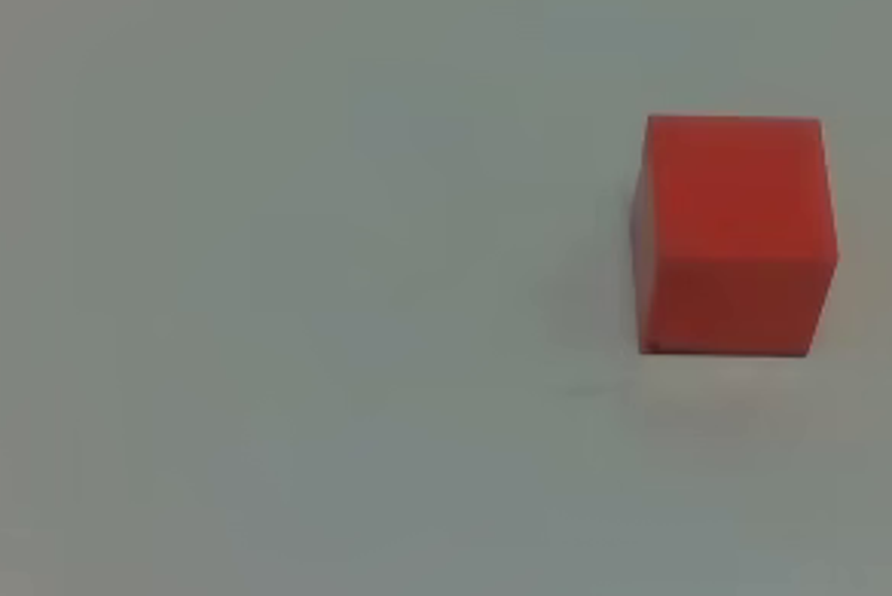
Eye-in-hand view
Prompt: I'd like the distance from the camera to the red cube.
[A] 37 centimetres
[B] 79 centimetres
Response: A

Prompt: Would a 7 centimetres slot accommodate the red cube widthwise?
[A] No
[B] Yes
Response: B

